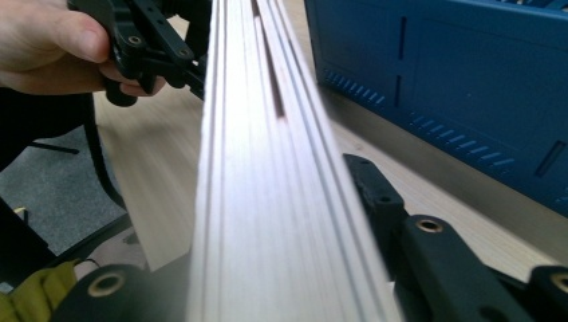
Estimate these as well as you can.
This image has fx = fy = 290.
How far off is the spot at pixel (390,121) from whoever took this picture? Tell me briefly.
Estimated at 20.4 cm.

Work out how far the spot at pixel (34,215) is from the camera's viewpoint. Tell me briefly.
127.1 cm from the camera.

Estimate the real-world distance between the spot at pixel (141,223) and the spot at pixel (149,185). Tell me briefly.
Just about 3.2 cm.

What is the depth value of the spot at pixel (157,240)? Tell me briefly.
Maybe 18.4 cm.

